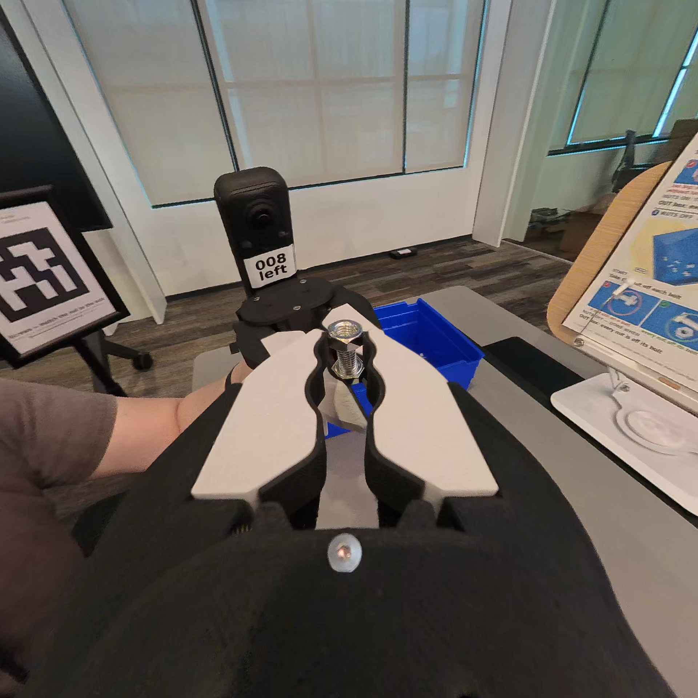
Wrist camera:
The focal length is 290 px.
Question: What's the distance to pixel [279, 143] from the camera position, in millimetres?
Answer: Looks like 2414 mm.

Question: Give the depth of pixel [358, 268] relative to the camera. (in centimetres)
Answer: Estimated at 299.3 cm.

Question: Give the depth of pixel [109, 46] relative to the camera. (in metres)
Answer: Around 1.841 m.

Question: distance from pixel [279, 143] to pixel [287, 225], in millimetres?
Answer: Straight line: 2784 mm.

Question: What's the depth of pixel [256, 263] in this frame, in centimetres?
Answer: That's 21.7 cm.

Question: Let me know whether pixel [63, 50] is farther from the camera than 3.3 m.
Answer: no

